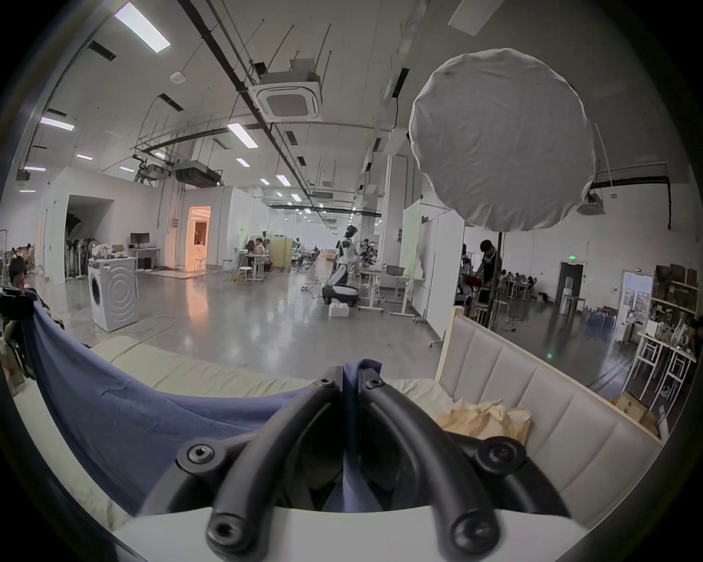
Ranking the point at (223, 283) and the point at (285, 183) by depth, the farther comes out as the point at (285, 183).
In terms of distance to the camera, between the point at (260, 248) and the point at (320, 111) the larger belongs to the point at (260, 248).
Of the point at (258, 239) and the point at (433, 259), the shallower in depth is the point at (433, 259).
The estimated depth of the point at (421, 308) from the camera is 3.58 m.
The point at (223, 283) and the point at (320, 111) sit about 4.51 m from each other.
